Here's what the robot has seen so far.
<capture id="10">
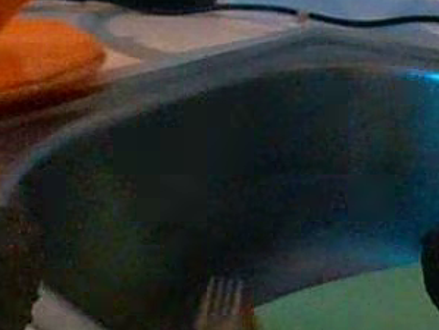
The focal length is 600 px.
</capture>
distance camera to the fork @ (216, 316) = 372 millimeters
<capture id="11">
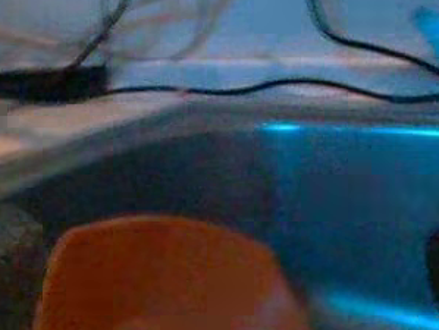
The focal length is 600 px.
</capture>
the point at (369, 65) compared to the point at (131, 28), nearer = the point at (369, 65)
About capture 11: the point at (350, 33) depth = 541 millimeters
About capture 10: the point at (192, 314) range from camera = 371 millimeters
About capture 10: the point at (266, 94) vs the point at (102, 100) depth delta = 73 millimeters
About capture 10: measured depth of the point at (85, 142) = 275 millimeters
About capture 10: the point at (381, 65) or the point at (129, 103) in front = the point at (129, 103)
